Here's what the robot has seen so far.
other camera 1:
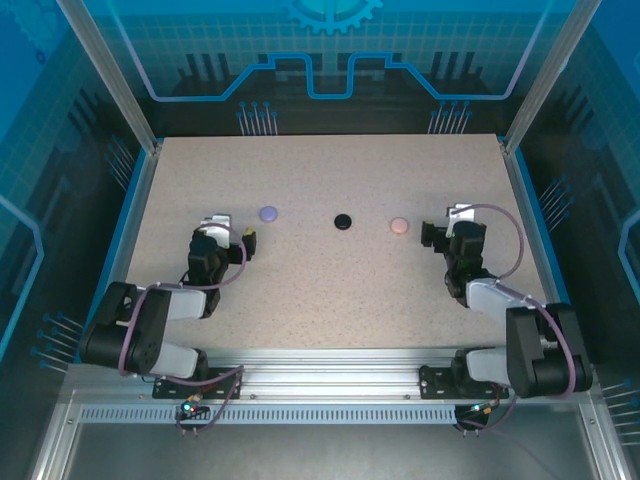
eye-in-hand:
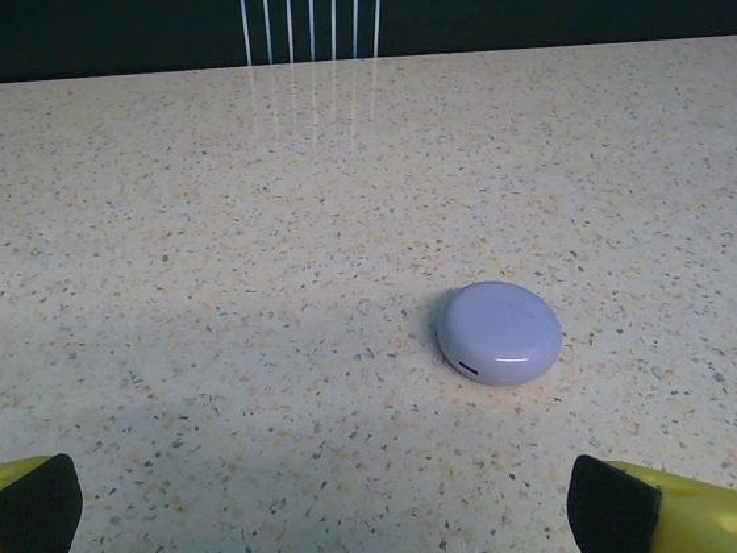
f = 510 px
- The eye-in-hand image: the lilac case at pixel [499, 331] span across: 2 in.
